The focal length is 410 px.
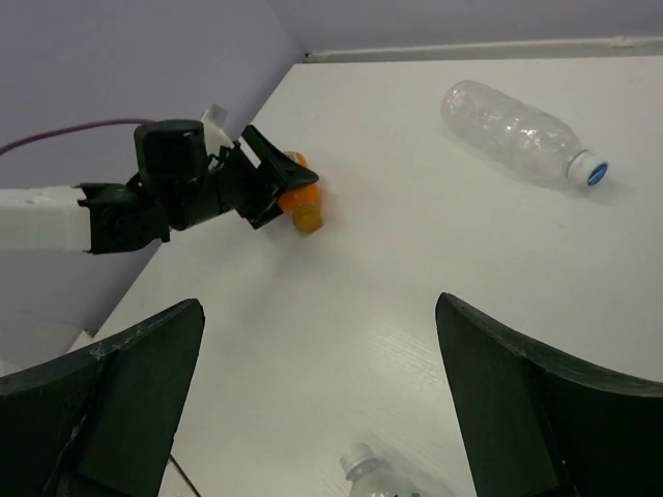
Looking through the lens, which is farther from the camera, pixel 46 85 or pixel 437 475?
pixel 46 85

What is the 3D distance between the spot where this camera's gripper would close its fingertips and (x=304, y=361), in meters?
0.361

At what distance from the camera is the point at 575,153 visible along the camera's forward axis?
420 millimetres

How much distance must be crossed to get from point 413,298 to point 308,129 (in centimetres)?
41.5

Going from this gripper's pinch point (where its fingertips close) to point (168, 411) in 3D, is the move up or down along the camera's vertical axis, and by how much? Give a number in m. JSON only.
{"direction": "down", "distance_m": 0.027}

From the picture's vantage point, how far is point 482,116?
491mm

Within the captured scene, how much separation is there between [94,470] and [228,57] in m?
0.863

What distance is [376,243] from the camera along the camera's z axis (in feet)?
1.730

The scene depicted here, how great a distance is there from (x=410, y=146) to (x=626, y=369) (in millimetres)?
379

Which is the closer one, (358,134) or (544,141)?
(544,141)

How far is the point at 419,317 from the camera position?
44.6 cm

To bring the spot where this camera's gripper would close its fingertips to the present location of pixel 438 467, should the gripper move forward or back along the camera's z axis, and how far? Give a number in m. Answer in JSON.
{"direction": "forward", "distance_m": 0.213}

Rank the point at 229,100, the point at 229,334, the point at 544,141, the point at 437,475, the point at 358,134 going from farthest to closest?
the point at 229,100 > the point at 358,134 > the point at 229,334 > the point at 544,141 > the point at 437,475

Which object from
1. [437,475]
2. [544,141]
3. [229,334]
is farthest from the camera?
[229,334]

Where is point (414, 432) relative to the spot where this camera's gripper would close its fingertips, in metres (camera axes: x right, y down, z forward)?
(0.083, 0.153, 0.238)

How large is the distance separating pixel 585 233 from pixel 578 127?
144mm

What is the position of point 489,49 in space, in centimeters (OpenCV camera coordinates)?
(23.8, -31.0, 62.1)

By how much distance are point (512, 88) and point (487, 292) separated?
0.303m

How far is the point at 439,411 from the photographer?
0.386 metres

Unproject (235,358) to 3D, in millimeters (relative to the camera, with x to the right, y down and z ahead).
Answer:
(-131, 143, 547)

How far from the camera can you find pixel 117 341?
0.329 feet

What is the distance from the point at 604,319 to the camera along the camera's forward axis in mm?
356

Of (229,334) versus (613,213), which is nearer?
(613,213)

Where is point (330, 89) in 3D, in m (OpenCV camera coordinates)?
(-0.005, -0.306, 0.772)

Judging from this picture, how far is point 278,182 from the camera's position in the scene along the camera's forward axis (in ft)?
1.694

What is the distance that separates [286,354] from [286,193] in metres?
0.210

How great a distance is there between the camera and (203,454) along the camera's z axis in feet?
1.626
